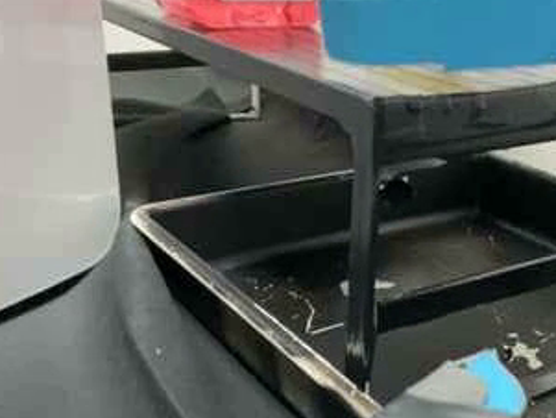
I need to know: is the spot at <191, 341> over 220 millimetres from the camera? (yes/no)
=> yes
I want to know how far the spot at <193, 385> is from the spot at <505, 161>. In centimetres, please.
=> approximately 33.9 centimetres
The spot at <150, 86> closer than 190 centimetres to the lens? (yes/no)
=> yes
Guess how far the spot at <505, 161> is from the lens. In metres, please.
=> approximately 0.608 metres
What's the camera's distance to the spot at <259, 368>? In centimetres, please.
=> approximately 39.2 centimetres
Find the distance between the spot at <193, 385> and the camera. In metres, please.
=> approximately 0.364 metres
